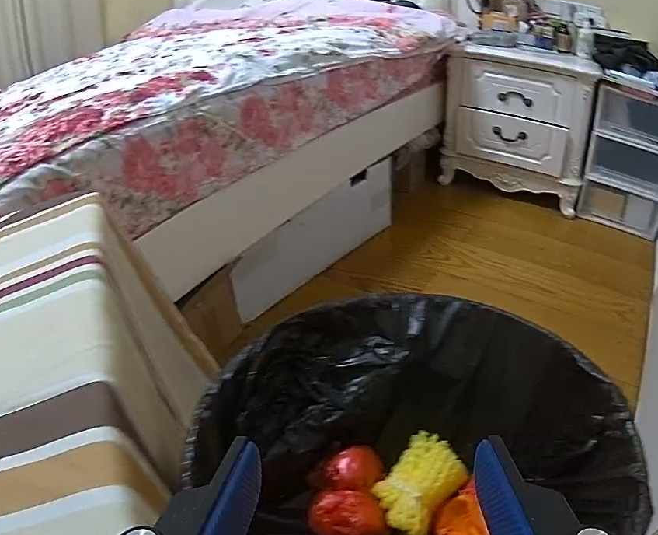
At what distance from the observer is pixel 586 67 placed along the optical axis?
134.4 centimetres

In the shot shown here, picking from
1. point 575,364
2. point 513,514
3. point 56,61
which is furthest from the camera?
point 56,61

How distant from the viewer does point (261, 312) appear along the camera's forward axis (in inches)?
48.70

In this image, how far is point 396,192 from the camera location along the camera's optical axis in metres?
1.65

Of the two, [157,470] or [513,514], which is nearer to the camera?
[513,514]

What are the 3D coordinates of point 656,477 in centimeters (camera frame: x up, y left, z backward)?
(-28.8, -46.6, -51.6)

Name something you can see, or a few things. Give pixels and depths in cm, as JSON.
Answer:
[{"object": "black-lined bin", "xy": [523, 348], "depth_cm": 32.0}]

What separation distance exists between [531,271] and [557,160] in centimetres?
46.4

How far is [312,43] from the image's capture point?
3.697 ft

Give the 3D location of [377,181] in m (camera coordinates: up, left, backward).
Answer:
(0.264, -0.146, -1.449)

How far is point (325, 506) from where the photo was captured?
0.29m

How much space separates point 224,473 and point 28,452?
143 millimetres

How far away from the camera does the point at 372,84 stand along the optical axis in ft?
4.11

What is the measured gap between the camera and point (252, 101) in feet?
3.04

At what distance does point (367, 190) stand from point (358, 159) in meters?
0.12

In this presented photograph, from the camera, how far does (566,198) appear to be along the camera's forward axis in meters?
1.56

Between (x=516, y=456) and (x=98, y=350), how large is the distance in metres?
0.29

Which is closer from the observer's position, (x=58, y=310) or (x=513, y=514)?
(x=513, y=514)
